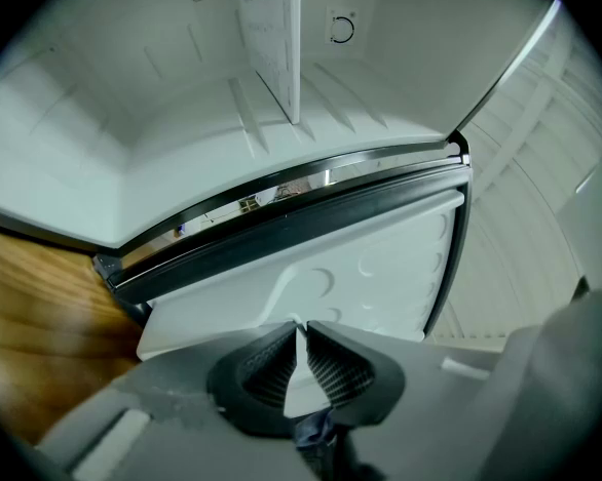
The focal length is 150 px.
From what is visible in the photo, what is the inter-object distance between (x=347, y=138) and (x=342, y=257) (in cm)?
10.9

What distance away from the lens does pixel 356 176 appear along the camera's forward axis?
0.117m

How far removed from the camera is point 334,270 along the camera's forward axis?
0.489 ft

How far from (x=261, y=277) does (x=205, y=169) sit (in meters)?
0.101

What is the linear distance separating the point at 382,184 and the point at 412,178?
3.7cm

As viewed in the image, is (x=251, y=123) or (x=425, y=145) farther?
(x=425, y=145)

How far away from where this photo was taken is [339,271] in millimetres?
151

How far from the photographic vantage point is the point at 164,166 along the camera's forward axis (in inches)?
4.24

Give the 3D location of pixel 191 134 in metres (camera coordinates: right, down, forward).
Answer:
(-0.105, -0.104, 0.115)

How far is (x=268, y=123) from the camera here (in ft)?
0.385

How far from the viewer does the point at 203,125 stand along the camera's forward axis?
4.61 inches

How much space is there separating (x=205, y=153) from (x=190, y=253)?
86mm

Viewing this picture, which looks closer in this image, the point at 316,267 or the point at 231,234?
the point at 231,234

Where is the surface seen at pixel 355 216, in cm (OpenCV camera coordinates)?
(4.3, -1.8, 11.7)

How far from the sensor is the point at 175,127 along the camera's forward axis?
0.119 meters

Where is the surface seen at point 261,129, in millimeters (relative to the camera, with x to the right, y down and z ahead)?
(-34, -97, 116)

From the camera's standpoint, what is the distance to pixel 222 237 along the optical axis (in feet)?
0.351

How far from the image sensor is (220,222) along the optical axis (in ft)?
0.352

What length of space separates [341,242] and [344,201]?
0.031m

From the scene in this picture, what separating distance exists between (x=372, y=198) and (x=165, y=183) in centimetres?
17.6
